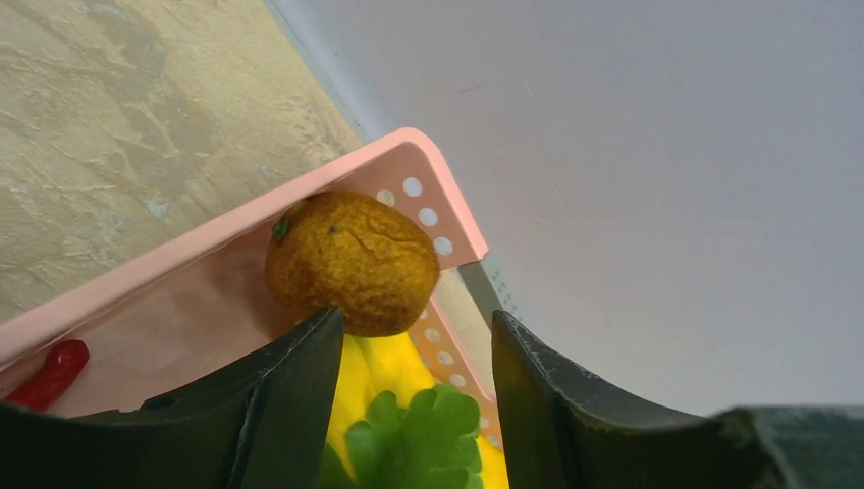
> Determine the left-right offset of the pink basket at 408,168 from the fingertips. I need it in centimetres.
0.5 centimeters to the left
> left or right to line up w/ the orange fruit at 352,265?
left
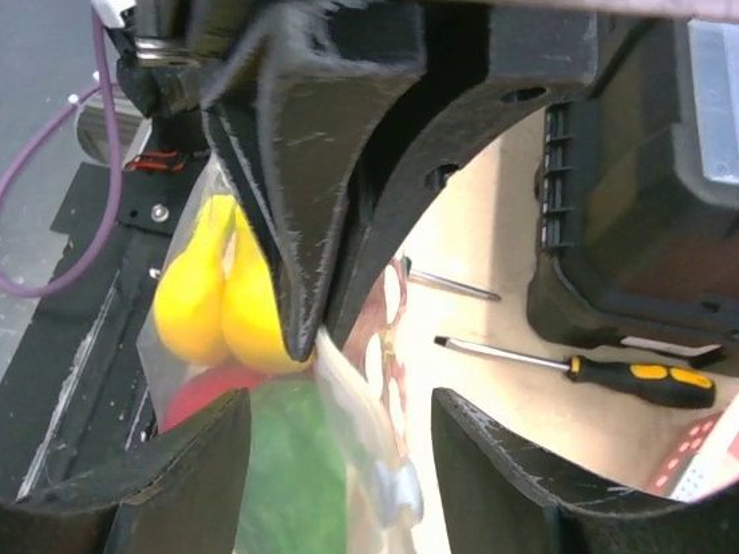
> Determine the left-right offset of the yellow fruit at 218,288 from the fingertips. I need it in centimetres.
5.3 centimeters to the left
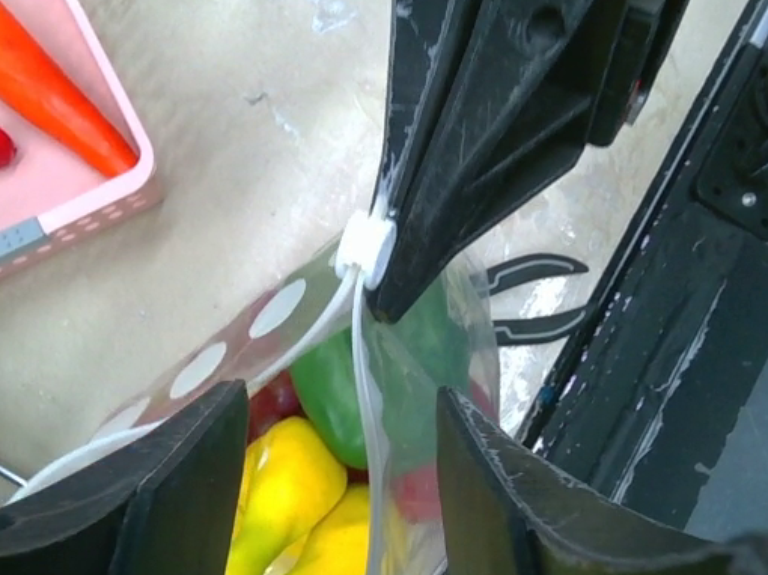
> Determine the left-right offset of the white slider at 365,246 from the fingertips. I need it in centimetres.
0.5 centimeters to the right
